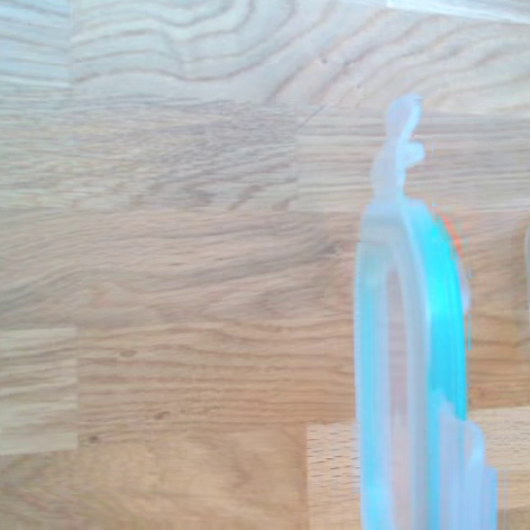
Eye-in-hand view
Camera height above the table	300 mm
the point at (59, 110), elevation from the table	0 mm
